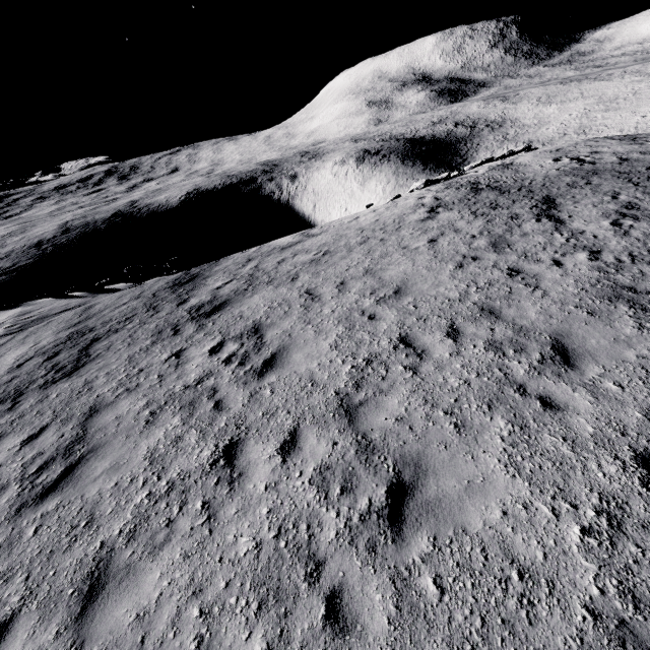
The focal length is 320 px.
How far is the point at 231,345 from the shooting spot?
8.42 metres

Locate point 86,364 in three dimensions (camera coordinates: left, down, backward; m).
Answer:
(6.74, 1.11, -9.20)

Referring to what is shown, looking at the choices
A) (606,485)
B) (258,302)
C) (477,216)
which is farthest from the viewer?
(477,216)

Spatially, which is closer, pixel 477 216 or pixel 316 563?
pixel 316 563

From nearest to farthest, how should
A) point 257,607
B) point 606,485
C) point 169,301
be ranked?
point 257,607, point 606,485, point 169,301

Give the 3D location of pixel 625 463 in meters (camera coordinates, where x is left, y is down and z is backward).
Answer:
(-3.74, 1.73, -4.05)

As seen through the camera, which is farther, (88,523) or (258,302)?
(258,302)

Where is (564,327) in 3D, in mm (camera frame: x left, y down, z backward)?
(-4706, 50, -6395)

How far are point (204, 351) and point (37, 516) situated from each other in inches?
168

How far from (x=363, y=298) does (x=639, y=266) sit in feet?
21.4

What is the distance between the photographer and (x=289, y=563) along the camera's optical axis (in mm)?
3885

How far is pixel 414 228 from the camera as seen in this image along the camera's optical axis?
43.8ft

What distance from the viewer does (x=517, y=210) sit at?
12531mm

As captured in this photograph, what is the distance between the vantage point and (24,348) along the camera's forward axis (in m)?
11.1

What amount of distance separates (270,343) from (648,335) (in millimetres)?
7474

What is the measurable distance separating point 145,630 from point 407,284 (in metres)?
8.44

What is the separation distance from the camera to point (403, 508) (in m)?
4.15

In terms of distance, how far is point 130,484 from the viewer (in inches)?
210

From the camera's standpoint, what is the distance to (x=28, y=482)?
5824mm

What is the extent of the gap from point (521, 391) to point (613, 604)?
110 inches

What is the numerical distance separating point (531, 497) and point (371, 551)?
2056 mm

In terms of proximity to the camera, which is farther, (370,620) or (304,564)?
(304,564)

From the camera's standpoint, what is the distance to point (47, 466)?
6078mm
